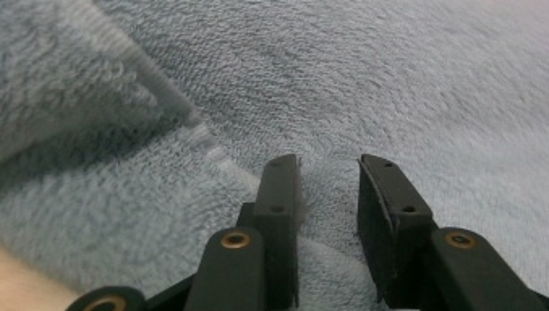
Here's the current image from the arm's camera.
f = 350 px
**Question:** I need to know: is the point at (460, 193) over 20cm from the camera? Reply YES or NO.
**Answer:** NO

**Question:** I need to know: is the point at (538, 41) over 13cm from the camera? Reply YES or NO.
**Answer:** YES

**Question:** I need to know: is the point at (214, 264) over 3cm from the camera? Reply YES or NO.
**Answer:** YES

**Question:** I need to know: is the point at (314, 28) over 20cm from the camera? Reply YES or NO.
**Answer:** NO

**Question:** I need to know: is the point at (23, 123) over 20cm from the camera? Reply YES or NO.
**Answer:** NO

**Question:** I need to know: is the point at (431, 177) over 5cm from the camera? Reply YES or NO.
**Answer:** YES

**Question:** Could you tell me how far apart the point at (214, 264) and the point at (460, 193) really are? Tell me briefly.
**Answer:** About 10.4cm.

